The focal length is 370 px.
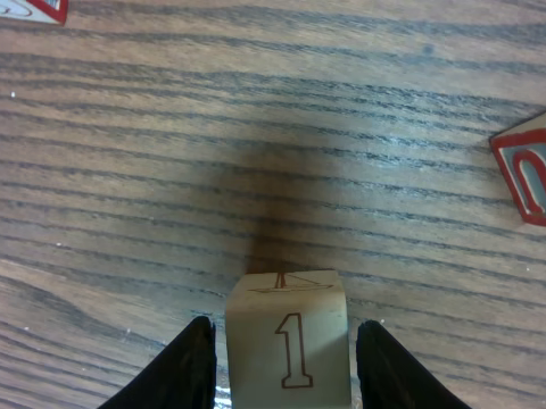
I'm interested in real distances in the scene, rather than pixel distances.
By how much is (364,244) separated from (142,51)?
3.69 inches

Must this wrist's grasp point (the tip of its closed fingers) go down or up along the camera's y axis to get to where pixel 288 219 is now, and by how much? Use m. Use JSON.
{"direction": "up", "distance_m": 0.030}

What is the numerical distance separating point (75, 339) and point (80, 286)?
0.018m

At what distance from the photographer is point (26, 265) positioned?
0.127 metres

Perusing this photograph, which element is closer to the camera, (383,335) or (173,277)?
(383,335)

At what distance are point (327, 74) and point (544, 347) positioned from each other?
0.369 feet

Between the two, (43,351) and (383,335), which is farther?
(43,351)

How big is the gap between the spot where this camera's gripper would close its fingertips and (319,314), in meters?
0.015

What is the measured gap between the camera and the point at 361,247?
0.383 feet

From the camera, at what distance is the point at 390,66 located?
113 mm

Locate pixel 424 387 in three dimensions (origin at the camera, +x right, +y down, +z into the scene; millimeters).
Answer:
(25, 31, 60)

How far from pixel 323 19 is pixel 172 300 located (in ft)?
0.335

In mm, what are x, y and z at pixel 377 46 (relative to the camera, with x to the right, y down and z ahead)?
(33, -49, 113)

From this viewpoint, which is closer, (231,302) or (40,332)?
(231,302)

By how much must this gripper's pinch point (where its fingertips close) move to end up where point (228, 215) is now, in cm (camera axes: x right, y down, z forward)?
(-2.0, -3.1, 2.5)

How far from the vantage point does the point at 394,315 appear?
0.385 ft

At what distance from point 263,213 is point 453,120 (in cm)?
6.6

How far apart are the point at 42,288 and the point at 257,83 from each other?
0.098 metres

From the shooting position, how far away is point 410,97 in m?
0.113

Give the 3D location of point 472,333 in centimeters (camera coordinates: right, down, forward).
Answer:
(6.5, 4.2, 11.5)

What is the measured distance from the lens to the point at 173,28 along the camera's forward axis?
11.8cm

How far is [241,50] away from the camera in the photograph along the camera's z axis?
4.58 inches

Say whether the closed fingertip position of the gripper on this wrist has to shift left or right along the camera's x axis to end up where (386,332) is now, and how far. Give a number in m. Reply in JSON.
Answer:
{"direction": "right", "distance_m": 0.020}

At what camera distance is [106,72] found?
12.1cm

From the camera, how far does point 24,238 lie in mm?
126
